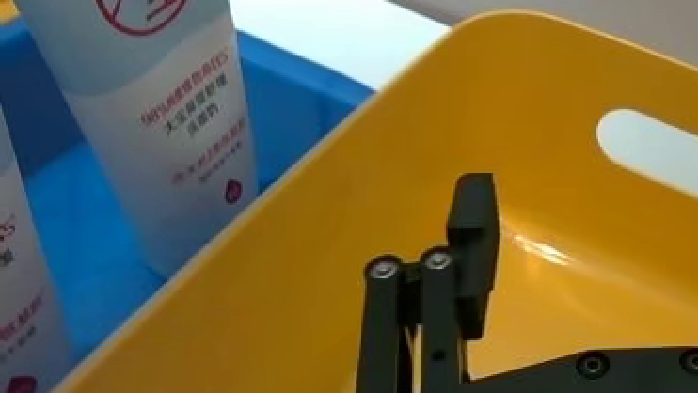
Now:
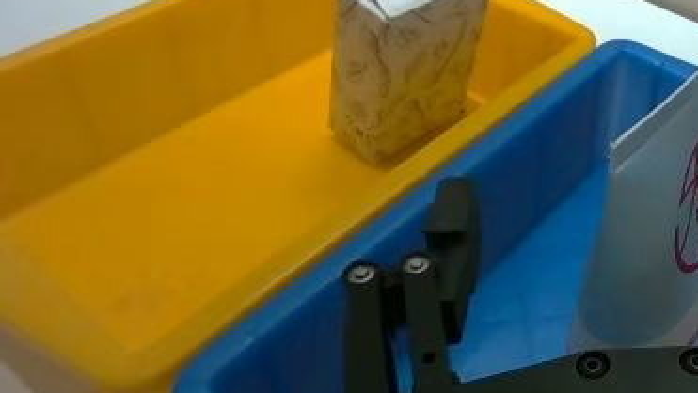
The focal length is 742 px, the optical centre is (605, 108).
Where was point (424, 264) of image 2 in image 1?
on the gripper
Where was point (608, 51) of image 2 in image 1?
out of view
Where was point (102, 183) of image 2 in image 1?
out of view
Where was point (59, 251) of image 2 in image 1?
out of view
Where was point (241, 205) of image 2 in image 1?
out of view
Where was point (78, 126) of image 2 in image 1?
out of view
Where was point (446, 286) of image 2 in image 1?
on the gripper
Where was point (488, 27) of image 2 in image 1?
out of view
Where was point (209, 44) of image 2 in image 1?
out of view
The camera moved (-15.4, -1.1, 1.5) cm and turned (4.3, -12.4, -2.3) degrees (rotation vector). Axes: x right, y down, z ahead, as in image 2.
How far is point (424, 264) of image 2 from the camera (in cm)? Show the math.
Same point in image 1: it moves with the camera, so can't triangulate
Estimated depth ≈ 15.0 cm
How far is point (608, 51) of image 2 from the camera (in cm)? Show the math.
Same point in image 1: out of view, so can't triangulate
Estimated depth ≈ 34.0 cm
